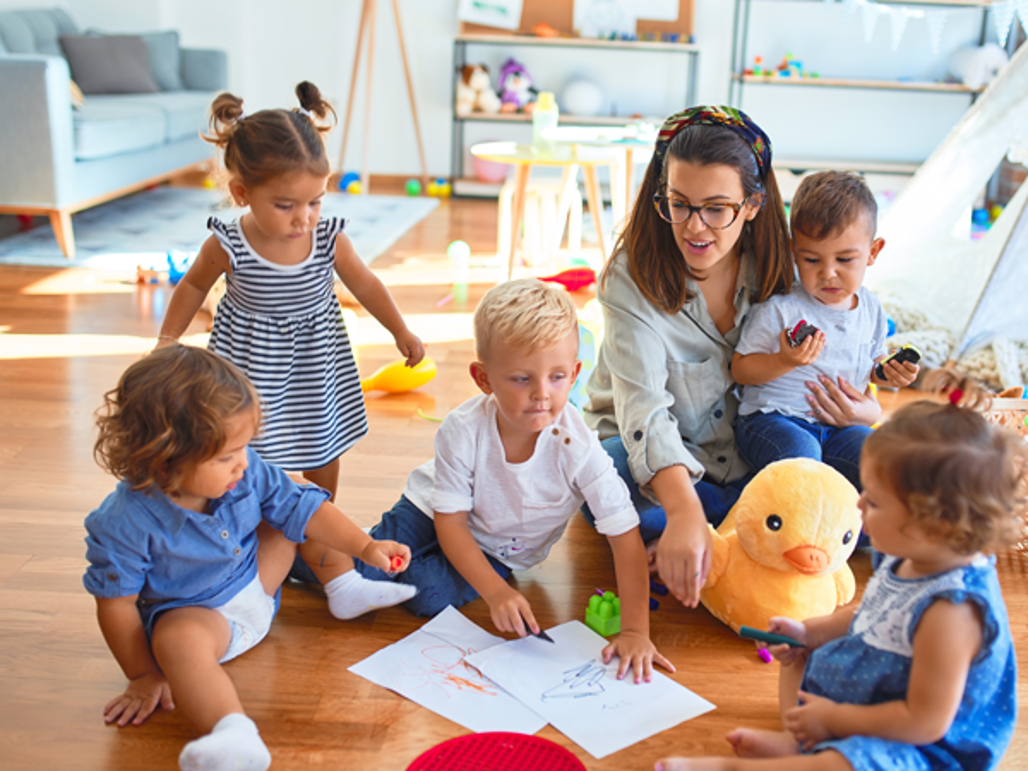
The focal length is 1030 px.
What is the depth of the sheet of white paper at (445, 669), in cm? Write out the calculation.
Edges: (384, 648), (545, 725)
Real span: about 20.4 cm
Span in the image = sqrt((545 - 384)^2 + (725 - 648)^2) = 178 px
Depth = focal length * real span / span in the image = 1030 * 20.4 / 178 = 118.0 cm
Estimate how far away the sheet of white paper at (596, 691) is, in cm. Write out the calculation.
Edges: (466, 657), (713, 708)
Real span: about 28.0 cm
Span in the image = sqrt((713 - 466)^2 + (708 - 657)^2) = 252 px
Depth = focal length * real span / span in the image = 1030 * 28.0 / 252 = 114.4 cm
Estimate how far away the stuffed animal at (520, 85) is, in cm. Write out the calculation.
Edges: (513, 58), (513, 113)
Real span: about 25.3 cm
Span in the image = 113 - 58 = 55 px
Depth = focal length * real span / span in the image = 1030 * 25.3 / 55 = 473.8 cm
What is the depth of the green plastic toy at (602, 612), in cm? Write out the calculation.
Edges: (602, 590), (602, 636)
Real span: about 5.7 cm
Span in the image = 636 - 590 = 46 px
Depth = focal length * real span / span in the image = 1030 * 5.7 / 46 = 127.6 cm
